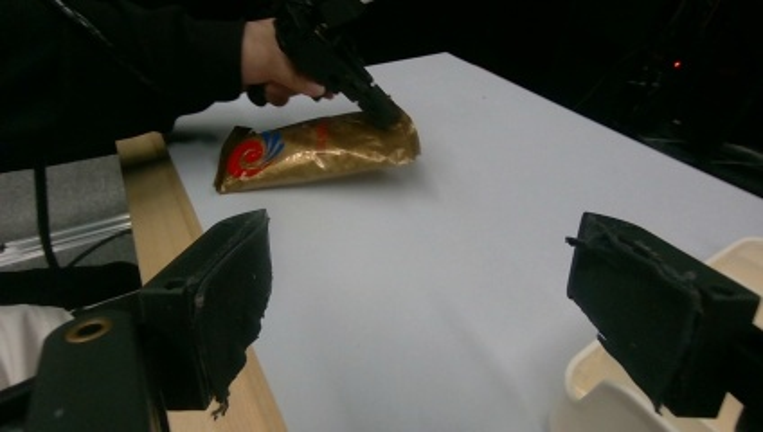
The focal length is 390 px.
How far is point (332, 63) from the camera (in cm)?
33.6
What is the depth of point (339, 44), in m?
0.342
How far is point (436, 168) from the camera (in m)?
0.420
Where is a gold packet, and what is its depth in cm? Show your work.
Location: (324, 148)
Edge pixels: (220, 161), (417, 135)
Apparent size = sqrt((417 - 220)**2 + (161 - 135)**2) = 199 px
Physical size ~ 19.6 cm
Distance = focal length * physical size / apparent size = 390 * 19.6 / 199 = 38.4 cm
